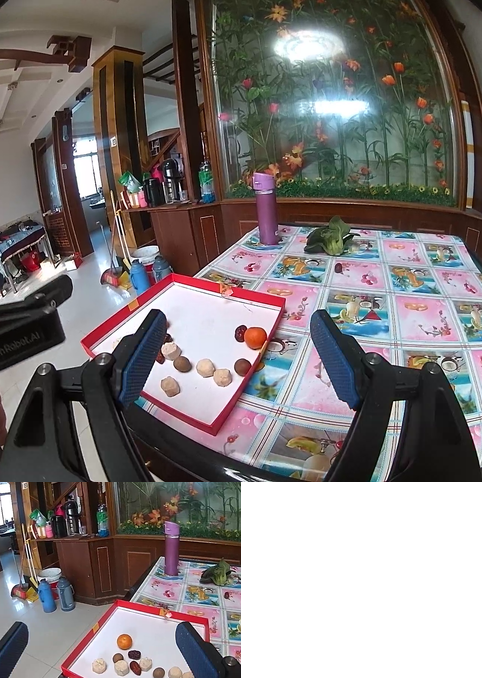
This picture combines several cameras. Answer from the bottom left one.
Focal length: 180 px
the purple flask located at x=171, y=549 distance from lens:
686 mm
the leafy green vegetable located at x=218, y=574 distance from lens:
590 mm
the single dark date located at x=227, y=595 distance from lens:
527 mm
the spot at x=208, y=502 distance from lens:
1289 mm
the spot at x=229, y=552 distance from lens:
1298 mm
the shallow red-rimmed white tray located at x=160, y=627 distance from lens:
425 mm
